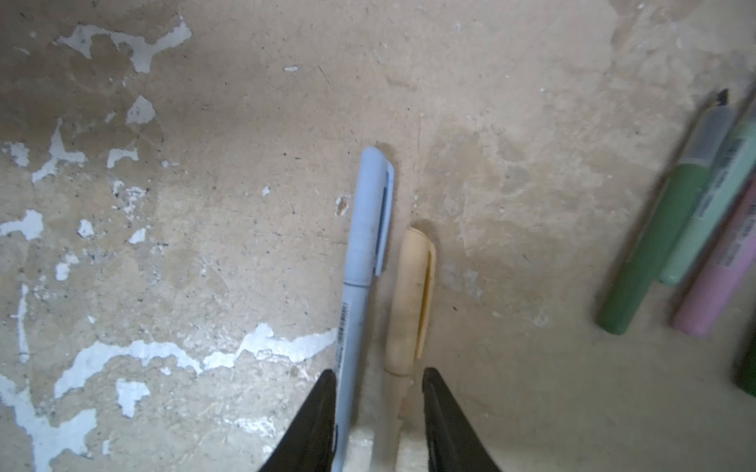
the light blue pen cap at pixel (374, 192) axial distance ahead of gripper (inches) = 2.0
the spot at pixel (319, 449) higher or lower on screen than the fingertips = lower
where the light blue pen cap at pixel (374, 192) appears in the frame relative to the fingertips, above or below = above
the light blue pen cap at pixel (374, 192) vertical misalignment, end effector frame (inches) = 2.0 up
